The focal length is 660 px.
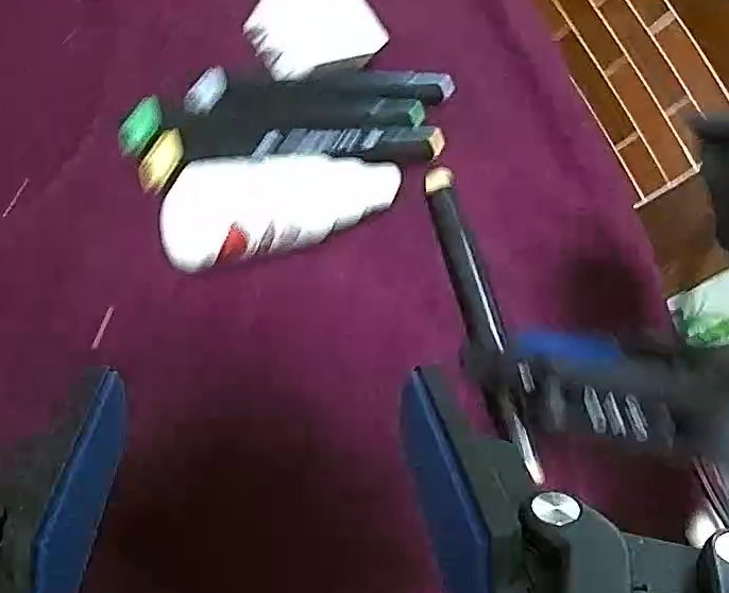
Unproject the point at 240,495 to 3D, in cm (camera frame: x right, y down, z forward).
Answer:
(-4.1, 6.9, 21.6)

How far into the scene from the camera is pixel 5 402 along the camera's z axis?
18.0 cm

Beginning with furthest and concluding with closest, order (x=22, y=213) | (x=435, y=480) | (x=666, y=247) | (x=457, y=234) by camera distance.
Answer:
(x=666, y=247), (x=457, y=234), (x=22, y=213), (x=435, y=480)

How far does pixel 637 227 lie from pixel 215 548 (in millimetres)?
356

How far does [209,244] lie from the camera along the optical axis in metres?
0.228

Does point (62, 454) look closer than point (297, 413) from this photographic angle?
Yes

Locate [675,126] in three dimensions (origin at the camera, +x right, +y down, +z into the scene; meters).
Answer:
(0.476, -0.236, 0.882)

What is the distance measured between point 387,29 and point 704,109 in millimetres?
706

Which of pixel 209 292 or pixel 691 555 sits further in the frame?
pixel 209 292

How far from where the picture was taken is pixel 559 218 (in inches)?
14.93

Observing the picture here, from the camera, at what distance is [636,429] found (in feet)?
0.656

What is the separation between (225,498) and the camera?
0.212 metres

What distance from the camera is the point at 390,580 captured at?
0.238 metres

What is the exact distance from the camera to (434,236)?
0.312 meters

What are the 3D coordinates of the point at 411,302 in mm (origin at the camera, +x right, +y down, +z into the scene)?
(21, 3, 290)

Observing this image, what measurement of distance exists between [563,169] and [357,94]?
16.8cm

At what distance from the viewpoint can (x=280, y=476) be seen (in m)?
0.227

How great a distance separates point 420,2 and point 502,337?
21.7cm

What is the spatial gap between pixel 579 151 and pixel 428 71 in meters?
0.130

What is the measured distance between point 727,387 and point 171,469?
0.183m

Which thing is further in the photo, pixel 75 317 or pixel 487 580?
pixel 75 317

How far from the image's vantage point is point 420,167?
1.063 ft

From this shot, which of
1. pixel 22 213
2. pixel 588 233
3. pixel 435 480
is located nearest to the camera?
pixel 435 480
